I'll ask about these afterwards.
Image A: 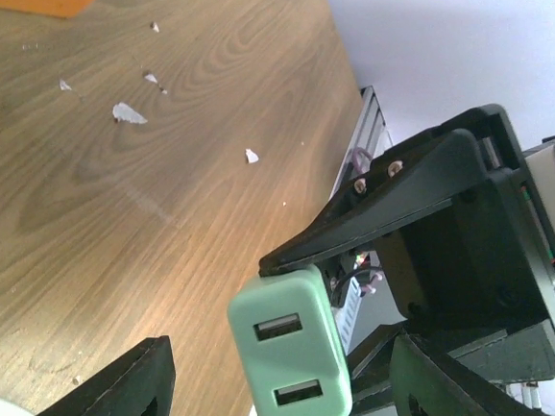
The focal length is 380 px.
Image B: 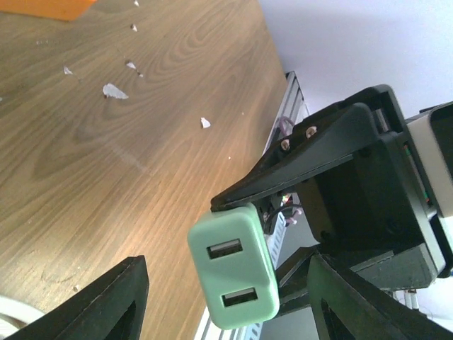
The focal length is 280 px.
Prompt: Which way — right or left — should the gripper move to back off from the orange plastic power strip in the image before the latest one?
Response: right

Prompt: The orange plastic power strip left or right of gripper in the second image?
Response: left

